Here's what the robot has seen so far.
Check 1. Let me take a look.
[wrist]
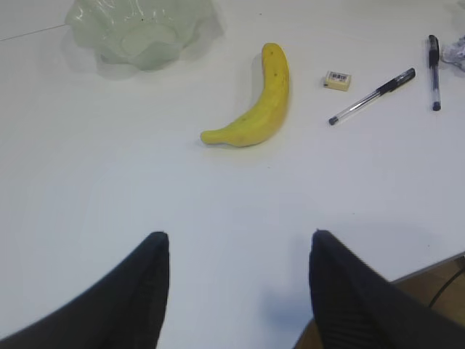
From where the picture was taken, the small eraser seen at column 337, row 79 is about 477 mm away.
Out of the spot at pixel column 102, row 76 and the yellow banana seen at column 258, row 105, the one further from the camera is the spot at pixel column 102, row 76.
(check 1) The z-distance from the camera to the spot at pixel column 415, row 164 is 403 mm.
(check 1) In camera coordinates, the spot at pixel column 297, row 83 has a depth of 494 mm.
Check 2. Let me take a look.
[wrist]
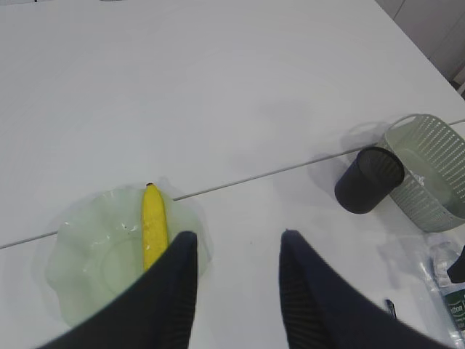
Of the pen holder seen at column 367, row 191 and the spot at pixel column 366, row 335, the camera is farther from the pen holder seen at column 367, row 191.
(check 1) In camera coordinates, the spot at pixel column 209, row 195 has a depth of 395 mm.
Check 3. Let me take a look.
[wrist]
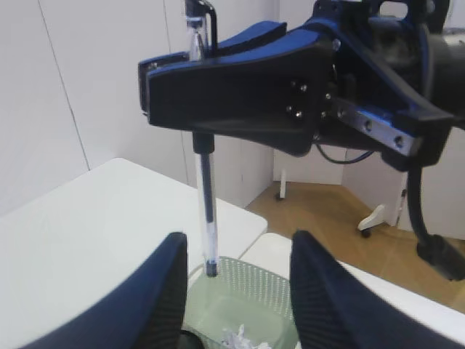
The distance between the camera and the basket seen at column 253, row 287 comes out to 670 mm.
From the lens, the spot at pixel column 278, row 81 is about 150 mm away.
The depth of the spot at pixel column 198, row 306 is 658 mm.
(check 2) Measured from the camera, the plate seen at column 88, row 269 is 533 mm away.
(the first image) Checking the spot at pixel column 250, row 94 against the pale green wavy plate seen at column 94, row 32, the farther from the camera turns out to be the pale green wavy plate seen at column 94, row 32.
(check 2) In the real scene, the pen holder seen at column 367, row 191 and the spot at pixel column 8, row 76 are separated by 728 mm, point to point.
